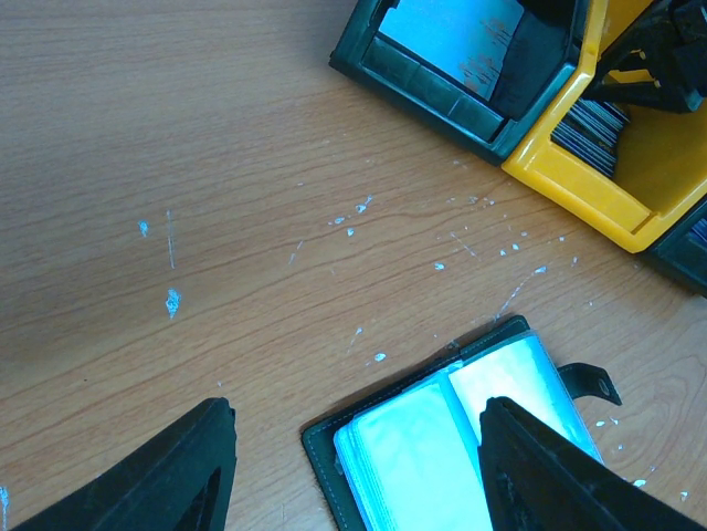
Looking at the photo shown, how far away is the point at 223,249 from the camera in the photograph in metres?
0.217

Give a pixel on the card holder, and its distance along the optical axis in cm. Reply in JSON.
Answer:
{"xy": [420, 454], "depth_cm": 21.3}

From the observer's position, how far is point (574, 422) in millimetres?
238

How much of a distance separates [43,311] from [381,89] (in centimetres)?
20.4

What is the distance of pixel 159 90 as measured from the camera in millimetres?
226

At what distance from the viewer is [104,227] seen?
19.9 cm

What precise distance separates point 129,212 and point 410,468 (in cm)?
18.3

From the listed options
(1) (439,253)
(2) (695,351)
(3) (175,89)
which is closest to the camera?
(3) (175,89)

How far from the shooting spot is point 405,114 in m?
0.283

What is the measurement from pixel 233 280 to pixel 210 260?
15 mm

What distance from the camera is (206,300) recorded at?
8.20 inches

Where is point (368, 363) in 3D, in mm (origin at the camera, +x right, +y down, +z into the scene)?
(10, 51, 231)

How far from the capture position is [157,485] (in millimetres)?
62

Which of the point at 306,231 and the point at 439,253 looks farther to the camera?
the point at 439,253

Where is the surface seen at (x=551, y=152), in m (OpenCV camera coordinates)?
(0.125, -0.071, 0.266)

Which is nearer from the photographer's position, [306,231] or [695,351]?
[306,231]

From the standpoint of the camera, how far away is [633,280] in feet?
1.068

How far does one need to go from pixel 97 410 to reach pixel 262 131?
0.526 ft
